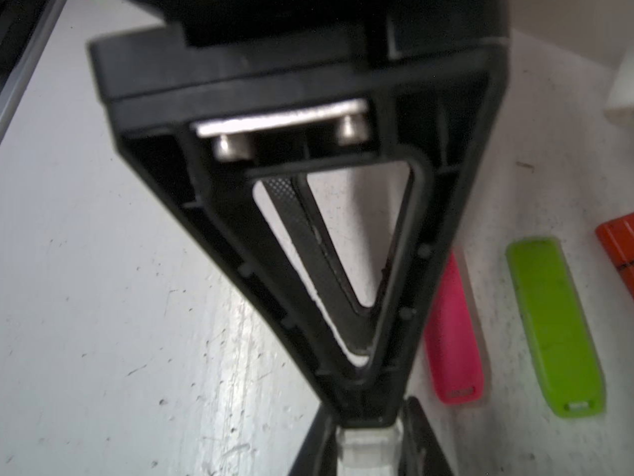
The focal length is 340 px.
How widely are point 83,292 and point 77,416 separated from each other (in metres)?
0.049

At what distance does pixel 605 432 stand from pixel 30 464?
21.5 centimetres

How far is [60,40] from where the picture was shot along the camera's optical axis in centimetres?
24.8

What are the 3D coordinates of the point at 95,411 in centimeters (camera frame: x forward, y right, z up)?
(15.4, -8.7, -6.4)

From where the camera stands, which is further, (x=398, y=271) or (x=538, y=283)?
(x=538, y=283)

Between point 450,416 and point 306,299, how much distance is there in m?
0.079

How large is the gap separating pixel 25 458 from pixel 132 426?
4.4 cm

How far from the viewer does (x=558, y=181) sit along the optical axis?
0.133m

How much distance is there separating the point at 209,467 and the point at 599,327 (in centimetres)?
15.3

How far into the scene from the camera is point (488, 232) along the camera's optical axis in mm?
134

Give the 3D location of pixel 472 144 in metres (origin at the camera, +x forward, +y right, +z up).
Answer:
(0.048, 0.024, 0.013)

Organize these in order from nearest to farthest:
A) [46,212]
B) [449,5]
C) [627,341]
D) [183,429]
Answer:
1. [449,5]
2. [627,341]
3. [183,429]
4. [46,212]

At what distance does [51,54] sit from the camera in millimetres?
244

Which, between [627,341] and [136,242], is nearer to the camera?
[627,341]

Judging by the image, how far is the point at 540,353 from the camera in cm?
10.9

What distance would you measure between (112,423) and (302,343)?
0.371ft

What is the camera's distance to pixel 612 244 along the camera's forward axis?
0.114 meters

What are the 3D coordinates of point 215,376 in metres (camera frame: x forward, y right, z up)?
(0.146, -0.039, -0.051)

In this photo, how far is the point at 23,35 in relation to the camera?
0.251 metres

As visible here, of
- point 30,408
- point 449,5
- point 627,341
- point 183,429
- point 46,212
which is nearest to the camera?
point 449,5

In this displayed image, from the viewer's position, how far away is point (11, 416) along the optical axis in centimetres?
16.3

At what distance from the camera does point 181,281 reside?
164 millimetres
